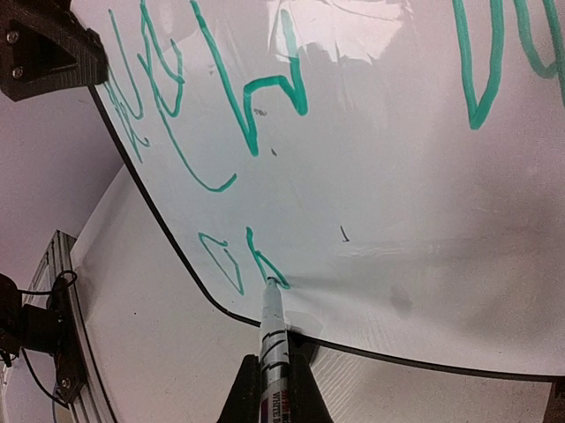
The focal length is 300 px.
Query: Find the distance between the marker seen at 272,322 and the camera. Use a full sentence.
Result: In this image, the depth of the marker seen at 272,322 is roughly 110 mm.
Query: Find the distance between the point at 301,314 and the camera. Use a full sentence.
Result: In this image, the depth of the point at 301,314 is roughly 149 mm.
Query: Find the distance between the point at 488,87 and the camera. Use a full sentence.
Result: In this image, the depth of the point at 488,87 is roughly 51 mm.
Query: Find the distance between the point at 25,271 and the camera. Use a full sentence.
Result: In this image, the depth of the point at 25,271 is roughly 438 mm.
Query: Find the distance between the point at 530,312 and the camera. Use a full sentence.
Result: In this image, the depth of the point at 530,312 is roughly 77 mm.
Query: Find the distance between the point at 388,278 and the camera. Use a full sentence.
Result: In this image, the depth of the point at 388,278 is roughly 103 mm.
